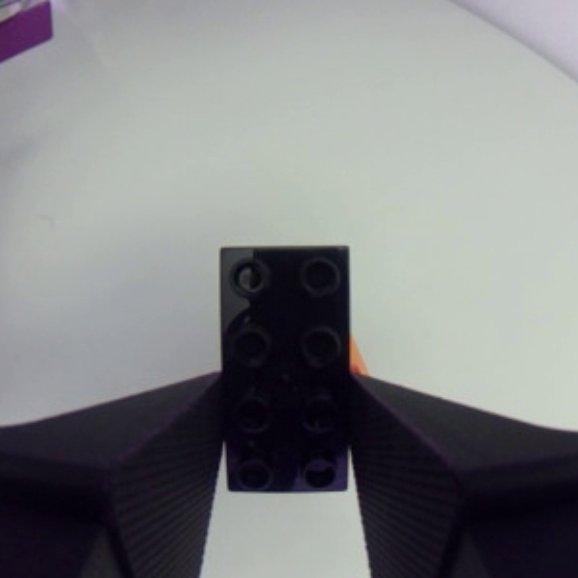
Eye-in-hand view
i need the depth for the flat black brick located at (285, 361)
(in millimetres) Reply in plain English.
The z-distance from the camera to the flat black brick located at (285, 361) is 103 mm.
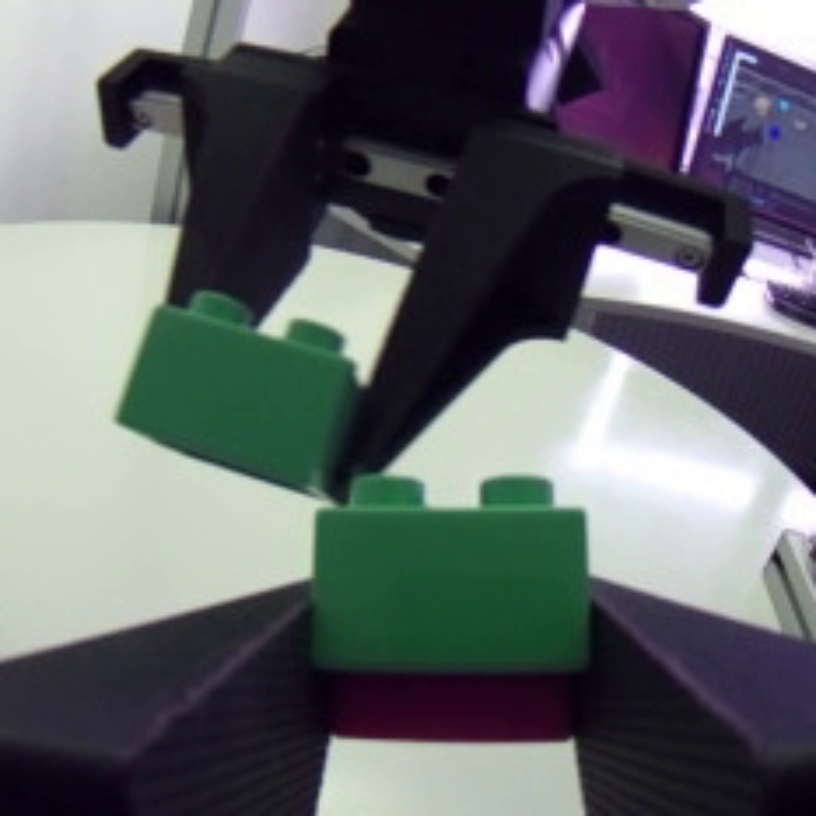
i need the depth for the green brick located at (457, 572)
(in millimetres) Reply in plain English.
The z-distance from the camera to the green brick located at (457, 572) is 91 mm.
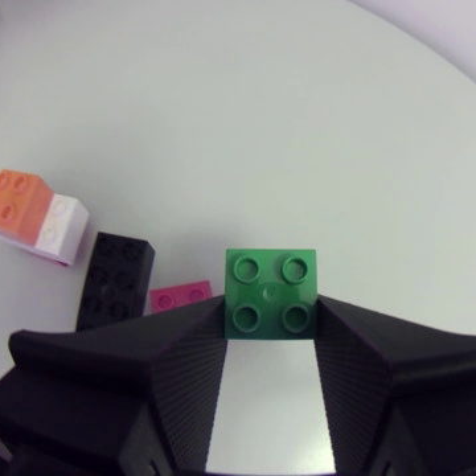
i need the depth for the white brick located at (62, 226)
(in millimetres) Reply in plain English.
The z-distance from the camera to the white brick located at (62, 226) is 123 mm.
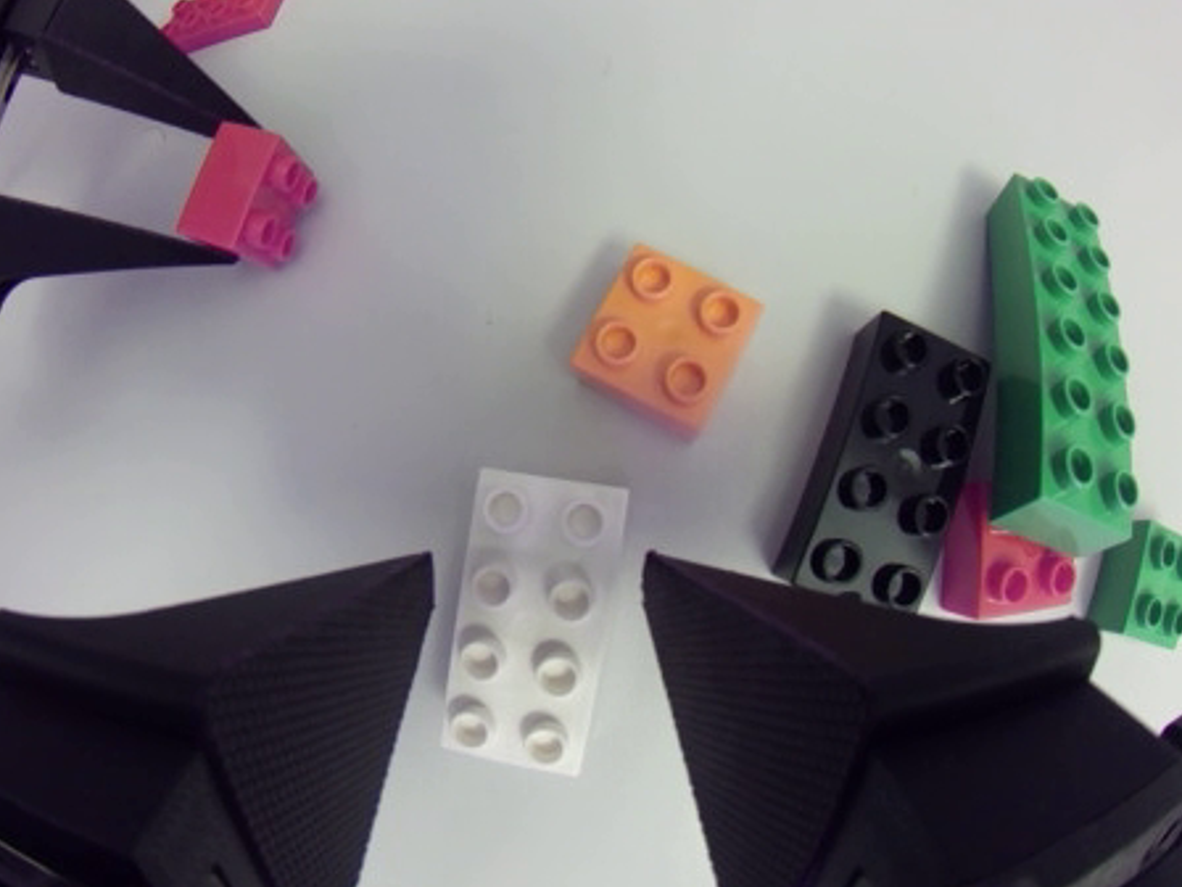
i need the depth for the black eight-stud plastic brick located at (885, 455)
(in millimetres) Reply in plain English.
The z-distance from the camera to the black eight-stud plastic brick located at (885, 455) is 112 mm.
